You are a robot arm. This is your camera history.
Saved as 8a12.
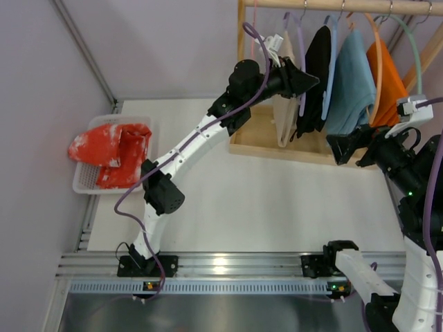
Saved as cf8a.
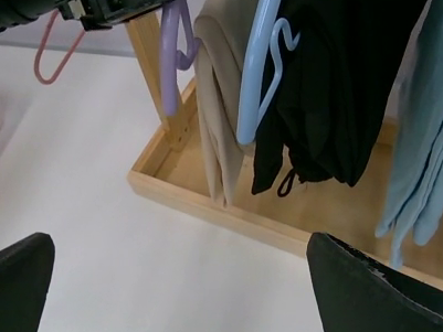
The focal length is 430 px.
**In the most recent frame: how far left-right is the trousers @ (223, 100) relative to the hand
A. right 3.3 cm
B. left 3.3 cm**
A

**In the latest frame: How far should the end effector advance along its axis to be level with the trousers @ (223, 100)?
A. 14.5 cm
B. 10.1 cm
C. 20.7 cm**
C

